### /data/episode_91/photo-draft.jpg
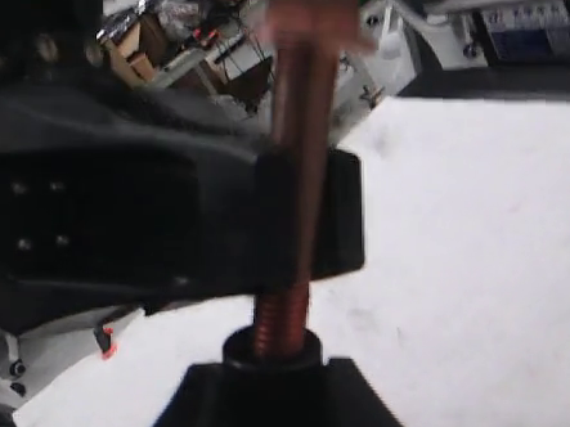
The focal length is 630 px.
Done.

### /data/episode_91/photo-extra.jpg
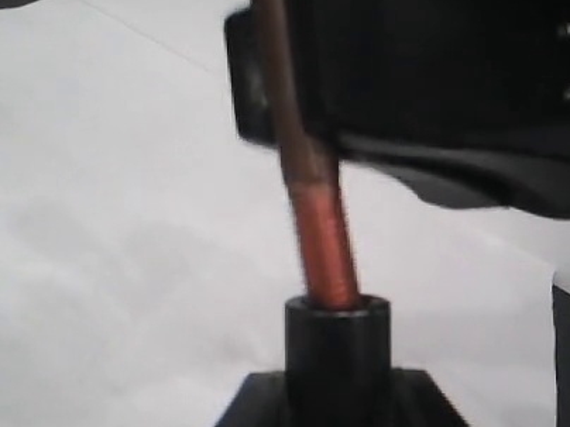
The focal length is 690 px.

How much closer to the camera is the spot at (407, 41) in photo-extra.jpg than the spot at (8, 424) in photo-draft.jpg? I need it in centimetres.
56.8cm.
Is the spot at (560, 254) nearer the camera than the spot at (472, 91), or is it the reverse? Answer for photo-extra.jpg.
The spot at (472, 91).
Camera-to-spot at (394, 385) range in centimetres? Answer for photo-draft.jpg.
43.2cm.
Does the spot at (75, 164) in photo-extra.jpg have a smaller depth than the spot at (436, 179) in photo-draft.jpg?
Yes.
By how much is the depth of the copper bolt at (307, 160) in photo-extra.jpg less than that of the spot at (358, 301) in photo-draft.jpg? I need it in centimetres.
41.3cm.
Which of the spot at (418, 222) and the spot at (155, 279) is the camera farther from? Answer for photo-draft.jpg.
The spot at (418, 222).
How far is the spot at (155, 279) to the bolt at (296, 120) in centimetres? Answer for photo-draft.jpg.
3.8cm.
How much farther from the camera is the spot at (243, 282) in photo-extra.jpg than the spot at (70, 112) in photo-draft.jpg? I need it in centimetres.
37.1cm.
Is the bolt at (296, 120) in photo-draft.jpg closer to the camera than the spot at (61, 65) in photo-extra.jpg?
Yes.
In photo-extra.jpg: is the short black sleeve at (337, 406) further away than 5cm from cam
Yes.
